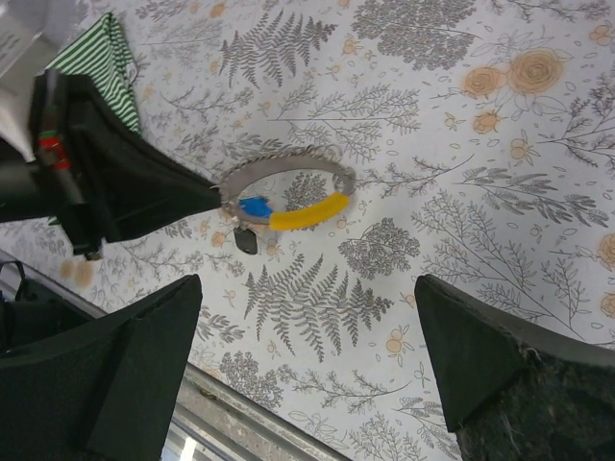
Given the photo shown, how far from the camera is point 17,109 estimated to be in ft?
0.559

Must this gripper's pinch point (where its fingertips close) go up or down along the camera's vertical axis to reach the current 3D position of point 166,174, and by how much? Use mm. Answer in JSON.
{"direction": "up", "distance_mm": 60}

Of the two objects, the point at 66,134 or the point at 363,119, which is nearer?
the point at 66,134

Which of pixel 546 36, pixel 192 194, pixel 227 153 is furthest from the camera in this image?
pixel 227 153

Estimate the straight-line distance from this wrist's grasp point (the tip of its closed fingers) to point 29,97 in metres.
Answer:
0.161

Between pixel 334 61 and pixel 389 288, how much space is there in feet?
0.803

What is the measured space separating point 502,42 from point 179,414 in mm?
494

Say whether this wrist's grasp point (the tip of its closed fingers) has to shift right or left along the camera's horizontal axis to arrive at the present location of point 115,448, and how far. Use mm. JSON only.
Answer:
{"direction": "left", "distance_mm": 44}

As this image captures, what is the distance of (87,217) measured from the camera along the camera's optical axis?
0.773 ft

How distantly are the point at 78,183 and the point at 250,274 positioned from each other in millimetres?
217

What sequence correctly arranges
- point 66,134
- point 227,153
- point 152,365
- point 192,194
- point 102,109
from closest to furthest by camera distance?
point 152,365
point 66,134
point 102,109
point 192,194
point 227,153

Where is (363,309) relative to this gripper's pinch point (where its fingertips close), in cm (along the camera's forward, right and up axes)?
(19.6, 4.9, -5.0)

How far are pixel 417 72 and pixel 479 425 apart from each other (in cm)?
33.8

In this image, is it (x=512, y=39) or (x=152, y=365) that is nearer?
(x=152, y=365)

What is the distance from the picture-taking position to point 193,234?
0.445m

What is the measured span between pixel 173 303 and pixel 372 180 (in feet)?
0.893

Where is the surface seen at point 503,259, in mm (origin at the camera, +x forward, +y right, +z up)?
(303, 155, -20)

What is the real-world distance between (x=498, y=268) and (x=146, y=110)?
1.567 feet

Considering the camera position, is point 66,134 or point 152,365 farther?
point 66,134

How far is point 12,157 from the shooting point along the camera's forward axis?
20.2cm

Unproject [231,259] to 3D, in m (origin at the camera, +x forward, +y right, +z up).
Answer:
(0.416, -0.088, -0.028)

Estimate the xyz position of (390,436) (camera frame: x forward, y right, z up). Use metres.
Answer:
(0.318, 0.068, -0.172)

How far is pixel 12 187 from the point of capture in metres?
0.205

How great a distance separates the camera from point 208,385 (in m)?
0.405

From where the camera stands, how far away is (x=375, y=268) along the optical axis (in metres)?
0.346

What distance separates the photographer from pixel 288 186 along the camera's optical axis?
39.9 centimetres

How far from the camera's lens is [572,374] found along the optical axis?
61 millimetres
